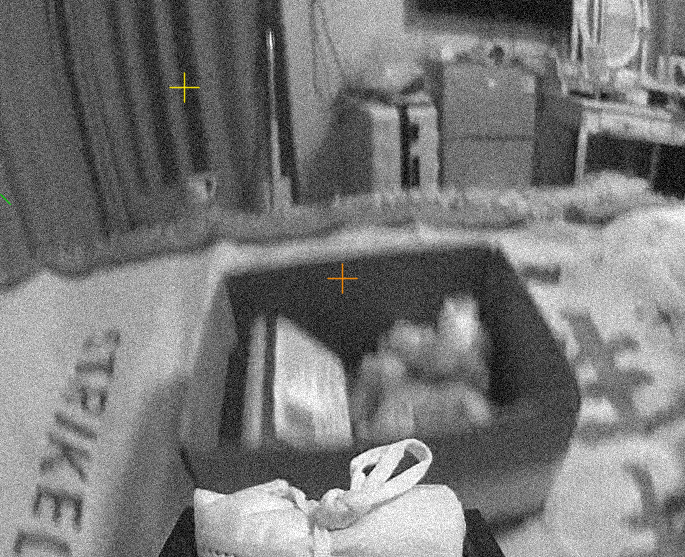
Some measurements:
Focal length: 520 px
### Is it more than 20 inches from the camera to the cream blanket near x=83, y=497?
no

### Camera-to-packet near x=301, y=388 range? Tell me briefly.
Close to 12.5 inches.

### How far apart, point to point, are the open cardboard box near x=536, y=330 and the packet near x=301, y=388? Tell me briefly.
About 6.1 inches, straight-line.

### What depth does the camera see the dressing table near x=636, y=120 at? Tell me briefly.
I'd estimate 74.3 inches.

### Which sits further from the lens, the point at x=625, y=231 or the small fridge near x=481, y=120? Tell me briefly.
The small fridge near x=481, y=120, I'd say.

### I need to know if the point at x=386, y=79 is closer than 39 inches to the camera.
no

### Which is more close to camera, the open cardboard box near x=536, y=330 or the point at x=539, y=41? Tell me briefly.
That's the open cardboard box near x=536, y=330.

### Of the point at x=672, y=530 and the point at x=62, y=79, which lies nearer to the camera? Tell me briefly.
Pretty sure it's the point at x=672, y=530.

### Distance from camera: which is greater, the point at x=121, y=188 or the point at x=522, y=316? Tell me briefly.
Farther: the point at x=121, y=188

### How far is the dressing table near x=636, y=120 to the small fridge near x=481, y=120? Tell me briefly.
28.2 inches or so.

